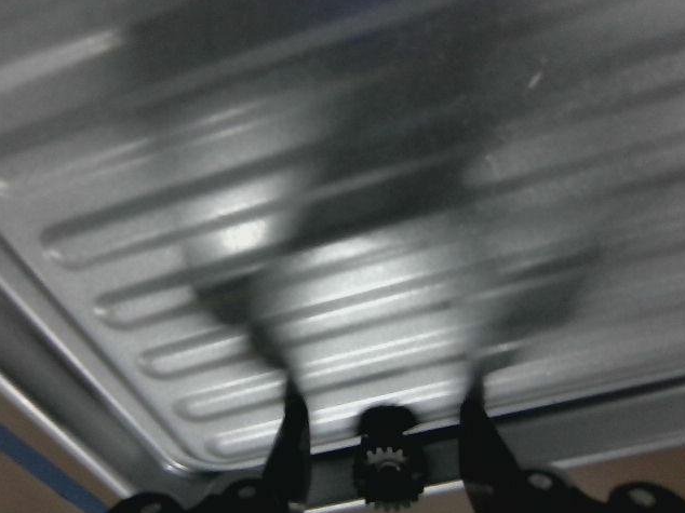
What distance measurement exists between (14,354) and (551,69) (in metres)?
0.135

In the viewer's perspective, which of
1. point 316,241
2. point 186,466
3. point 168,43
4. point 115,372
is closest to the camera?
point 168,43

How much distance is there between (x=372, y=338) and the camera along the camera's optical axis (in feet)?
0.433

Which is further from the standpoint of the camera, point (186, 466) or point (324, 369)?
point (186, 466)

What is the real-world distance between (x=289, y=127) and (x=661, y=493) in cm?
10.5

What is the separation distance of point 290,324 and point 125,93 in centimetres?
6.5

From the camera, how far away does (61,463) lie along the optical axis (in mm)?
162

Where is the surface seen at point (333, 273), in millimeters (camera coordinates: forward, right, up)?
(119, -2, -4)

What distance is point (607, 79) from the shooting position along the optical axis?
0.307 ft

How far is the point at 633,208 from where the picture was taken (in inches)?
4.37

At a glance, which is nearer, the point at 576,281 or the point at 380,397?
the point at 576,281

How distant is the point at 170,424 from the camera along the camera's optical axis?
0.151 metres

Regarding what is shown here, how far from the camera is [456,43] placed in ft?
0.292

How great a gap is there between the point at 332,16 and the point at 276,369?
0.297ft

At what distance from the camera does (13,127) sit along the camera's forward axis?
0.311ft

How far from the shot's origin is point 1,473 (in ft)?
0.539

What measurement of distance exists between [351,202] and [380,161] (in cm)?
1.1

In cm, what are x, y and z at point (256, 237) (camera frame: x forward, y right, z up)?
(11.2, -1.9, 0.4)

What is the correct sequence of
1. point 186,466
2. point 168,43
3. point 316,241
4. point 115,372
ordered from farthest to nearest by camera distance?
1. point 186,466
2. point 115,372
3. point 316,241
4. point 168,43

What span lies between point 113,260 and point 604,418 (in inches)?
5.65

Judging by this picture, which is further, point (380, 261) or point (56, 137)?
point (380, 261)

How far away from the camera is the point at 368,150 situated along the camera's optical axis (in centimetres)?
10.0

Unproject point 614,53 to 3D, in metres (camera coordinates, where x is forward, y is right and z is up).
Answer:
(0.091, 0.049, 0.037)
